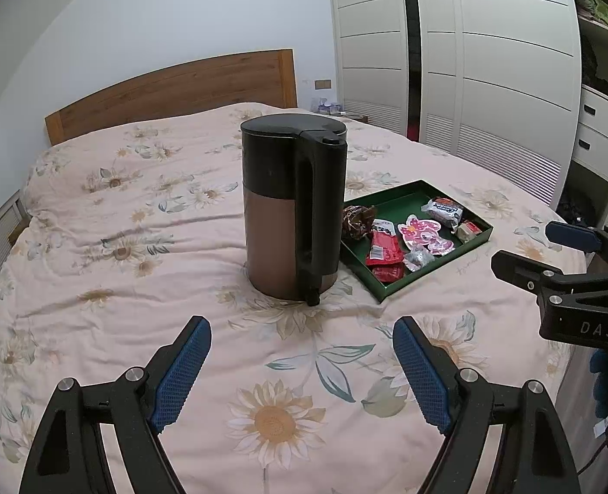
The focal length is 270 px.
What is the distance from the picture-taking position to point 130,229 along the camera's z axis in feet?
1.778

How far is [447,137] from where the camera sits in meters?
1.421

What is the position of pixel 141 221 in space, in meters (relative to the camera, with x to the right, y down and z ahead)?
(-0.403, -0.064, 0.572)

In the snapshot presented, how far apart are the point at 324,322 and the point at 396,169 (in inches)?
21.52

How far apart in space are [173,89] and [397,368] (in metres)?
1.869

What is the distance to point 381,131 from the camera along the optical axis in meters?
1.053

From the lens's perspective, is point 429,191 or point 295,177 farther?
point 429,191

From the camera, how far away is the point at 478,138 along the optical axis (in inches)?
48.01

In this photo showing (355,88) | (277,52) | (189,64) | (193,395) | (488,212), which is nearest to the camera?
(193,395)

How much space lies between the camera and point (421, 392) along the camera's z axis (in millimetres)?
80

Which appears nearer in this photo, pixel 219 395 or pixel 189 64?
pixel 219 395

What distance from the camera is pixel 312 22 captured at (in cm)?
160.3

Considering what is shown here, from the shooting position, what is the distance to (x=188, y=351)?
0.089 m

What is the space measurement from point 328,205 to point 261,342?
0.584 feet

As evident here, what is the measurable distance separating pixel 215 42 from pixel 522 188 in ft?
7.017

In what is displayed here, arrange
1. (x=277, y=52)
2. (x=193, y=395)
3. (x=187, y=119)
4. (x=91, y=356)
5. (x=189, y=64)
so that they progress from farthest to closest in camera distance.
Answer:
(x=277, y=52)
(x=189, y=64)
(x=187, y=119)
(x=91, y=356)
(x=193, y=395)

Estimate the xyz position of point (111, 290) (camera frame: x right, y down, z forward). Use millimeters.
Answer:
(-329, 75, 366)

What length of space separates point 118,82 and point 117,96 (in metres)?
0.108

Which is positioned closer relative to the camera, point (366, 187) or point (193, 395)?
point (193, 395)

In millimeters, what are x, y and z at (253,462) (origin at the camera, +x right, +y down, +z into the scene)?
(-45, 200, 184)

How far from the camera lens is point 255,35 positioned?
1468 mm

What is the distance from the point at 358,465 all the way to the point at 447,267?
0.319m

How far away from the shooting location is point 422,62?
50.94 inches
